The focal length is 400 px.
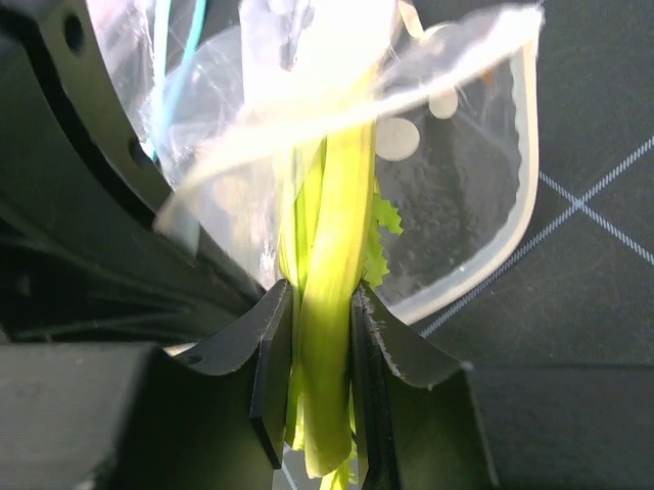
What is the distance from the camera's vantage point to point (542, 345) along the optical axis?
18.7cm

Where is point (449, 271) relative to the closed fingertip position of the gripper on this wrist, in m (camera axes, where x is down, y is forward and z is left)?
(-0.003, 0.068, -0.068)

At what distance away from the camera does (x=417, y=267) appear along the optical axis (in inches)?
8.92

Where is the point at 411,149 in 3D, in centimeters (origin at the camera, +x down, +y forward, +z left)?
(-5.9, 24.8, -5.1)

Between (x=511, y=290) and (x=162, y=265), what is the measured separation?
6.52 inches

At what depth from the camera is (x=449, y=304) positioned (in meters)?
0.21

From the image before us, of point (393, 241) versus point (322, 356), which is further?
point (393, 241)

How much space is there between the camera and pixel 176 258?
0.11 metres

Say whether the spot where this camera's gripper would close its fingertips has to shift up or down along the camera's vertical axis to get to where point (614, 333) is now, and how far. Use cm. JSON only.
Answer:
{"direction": "down", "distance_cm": 2.1}

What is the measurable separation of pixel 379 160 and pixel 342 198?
0.472 feet

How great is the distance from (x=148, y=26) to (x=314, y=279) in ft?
1.20

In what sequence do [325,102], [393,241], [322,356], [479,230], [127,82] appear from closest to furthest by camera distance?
[322,356] → [325,102] → [479,230] → [393,241] → [127,82]

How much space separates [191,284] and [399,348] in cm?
6.5

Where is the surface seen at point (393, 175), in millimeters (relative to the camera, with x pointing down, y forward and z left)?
(-43, 249, -41)

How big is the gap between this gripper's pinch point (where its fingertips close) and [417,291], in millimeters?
91

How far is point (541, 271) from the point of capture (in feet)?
0.64

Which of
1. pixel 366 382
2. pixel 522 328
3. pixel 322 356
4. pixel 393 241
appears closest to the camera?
pixel 366 382

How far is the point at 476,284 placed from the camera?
0.21 meters

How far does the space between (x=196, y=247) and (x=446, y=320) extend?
141 millimetres

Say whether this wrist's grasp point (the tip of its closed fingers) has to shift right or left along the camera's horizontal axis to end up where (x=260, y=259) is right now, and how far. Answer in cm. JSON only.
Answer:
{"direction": "left", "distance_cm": 2.4}

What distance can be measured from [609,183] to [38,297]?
23.5cm

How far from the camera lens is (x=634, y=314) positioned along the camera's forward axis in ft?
0.57

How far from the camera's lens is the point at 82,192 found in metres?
0.09

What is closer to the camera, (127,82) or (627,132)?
(627,132)

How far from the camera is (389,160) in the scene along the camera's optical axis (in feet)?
0.83

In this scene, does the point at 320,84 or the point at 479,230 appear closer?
the point at 320,84

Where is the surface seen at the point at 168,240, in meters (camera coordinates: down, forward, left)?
(-0.001, 0.112, 0.045)
